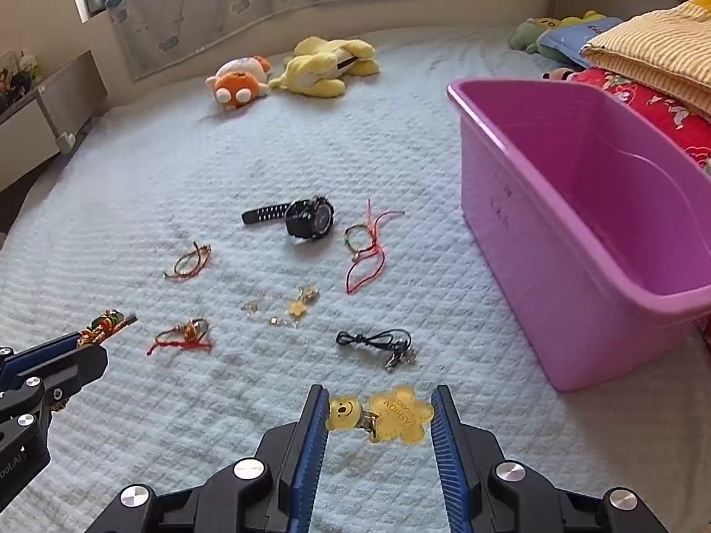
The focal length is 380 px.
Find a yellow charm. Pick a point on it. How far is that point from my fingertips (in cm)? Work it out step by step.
Where the fingertips would meet: pixel (382, 417), depth ≈ 12.9 cm
Yellow charm: pixel (401, 415), depth ≈ 11.5 cm
Forward = object depth - fingertip depth = 11.5 - 12.9 = -1.4 cm
Right of the fingertips ≈ 0.6 cm
Down from the fingertips ≈ -0.4 cm
Straight-line distance = √(forward² + right² + down²) = √((-1.4)² + 0.6² + (-0.4)²) = 1.6 cm
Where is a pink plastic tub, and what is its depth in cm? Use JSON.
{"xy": [556, 206], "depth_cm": 23.9}
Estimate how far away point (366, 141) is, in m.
0.623
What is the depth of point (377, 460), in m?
0.326
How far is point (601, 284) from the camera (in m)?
0.207
